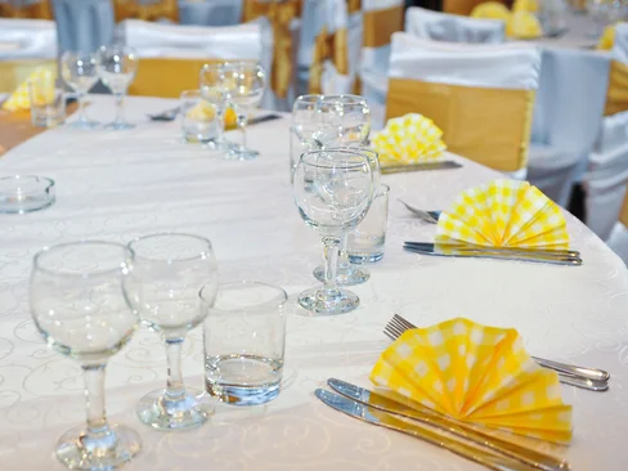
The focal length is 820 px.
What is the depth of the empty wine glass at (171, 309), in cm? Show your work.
Opposite edges: (170, 232), (170, 429)
True span across the line of sight ≈ 16.7 cm
Apparent span = 429 − 232 = 197 px
Distance from the camera = focal length × true span ÷ apparent span = 820 × 16.7 ÷ 197 = 69.5 cm
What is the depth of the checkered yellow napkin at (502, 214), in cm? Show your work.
Opposite edges: (437, 223), (567, 230)
True span across the line of sight ≈ 18.3 cm
Apparent span = √((567 − 437)² + (230 − 223)²) = 130 px
Distance from the camera = focal length × true span ÷ apparent span = 820 × 18.3 ÷ 130 = 115.4 cm
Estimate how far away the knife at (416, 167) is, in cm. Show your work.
Opposite edges: (380, 170), (460, 163)
True span across the line of sight ≈ 14.8 cm
Apparent span = √((460 − 380)² + (170 − 163)²) = 80 px
Distance from the camera = focal length × true span ÷ apparent span = 820 × 14.8 ÷ 80 = 151.7 cm
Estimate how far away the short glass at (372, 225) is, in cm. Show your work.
Opposite edges: (381, 183), (371, 262)
True span across the line of sight ≈ 10.8 cm
Apparent span = √((381 − 371)² + (262 − 183)²) = 80 px
Distance from the camera = focal length × true span ÷ apparent span = 820 × 10.8 ÷ 80 = 110.7 cm
